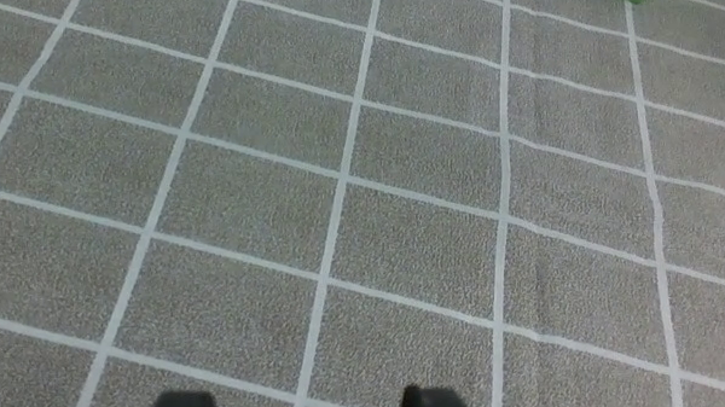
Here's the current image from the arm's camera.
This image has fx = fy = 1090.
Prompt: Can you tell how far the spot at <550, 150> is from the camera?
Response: 33.7 centimeters

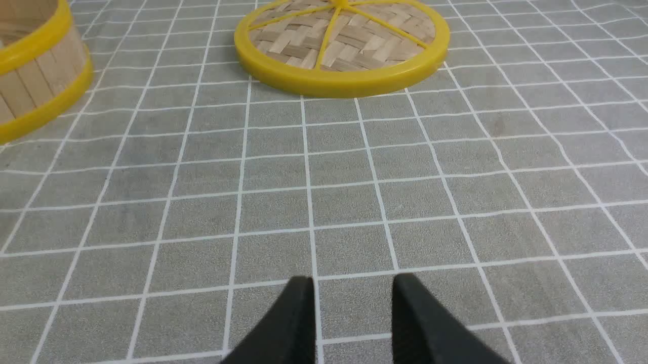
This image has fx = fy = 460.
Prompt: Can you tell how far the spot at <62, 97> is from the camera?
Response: 40.0 centimeters

